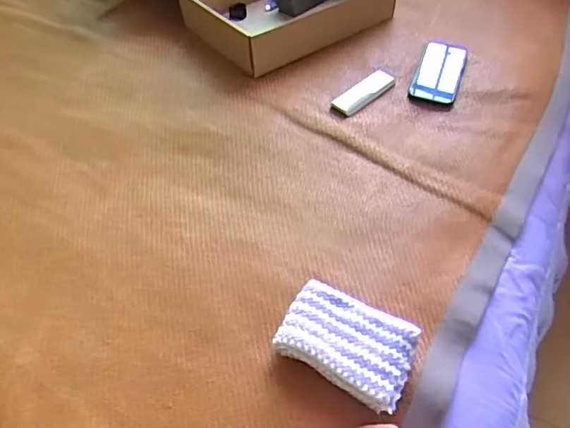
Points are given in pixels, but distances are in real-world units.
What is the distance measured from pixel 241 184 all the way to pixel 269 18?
0.487 m

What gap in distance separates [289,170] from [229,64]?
30.0 cm

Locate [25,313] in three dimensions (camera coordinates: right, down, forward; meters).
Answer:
(-0.320, 0.122, 0.624)

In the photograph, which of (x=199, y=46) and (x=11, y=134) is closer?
(x=11, y=134)

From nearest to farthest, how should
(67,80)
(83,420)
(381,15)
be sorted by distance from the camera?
1. (83,420)
2. (67,80)
3. (381,15)

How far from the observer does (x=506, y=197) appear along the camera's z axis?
740 millimetres

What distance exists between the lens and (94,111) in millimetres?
853

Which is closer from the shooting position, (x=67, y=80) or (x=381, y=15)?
(x=67, y=80)

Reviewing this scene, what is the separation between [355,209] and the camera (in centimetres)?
72.6

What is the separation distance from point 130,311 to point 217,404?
161 mm

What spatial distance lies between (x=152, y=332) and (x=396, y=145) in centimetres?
46.7

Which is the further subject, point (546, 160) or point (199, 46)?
point (199, 46)

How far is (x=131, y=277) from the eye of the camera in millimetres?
653

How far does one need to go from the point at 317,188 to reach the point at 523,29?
568mm

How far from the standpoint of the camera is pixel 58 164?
780 millimetres

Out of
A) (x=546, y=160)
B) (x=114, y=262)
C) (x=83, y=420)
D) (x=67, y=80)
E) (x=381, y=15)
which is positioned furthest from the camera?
(x=381, y=15)

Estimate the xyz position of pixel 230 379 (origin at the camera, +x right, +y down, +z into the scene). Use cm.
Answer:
(-6.2, 18.6, 57.1)

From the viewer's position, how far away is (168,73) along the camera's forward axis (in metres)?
0.930

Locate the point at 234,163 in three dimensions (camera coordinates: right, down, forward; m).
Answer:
(-0.078, -0.078, 0.786)

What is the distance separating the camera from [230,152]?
80.0 centimetres

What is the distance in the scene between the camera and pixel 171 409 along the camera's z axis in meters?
0.551

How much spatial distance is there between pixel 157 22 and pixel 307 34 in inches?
13.06

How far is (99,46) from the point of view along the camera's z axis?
38.88 inches
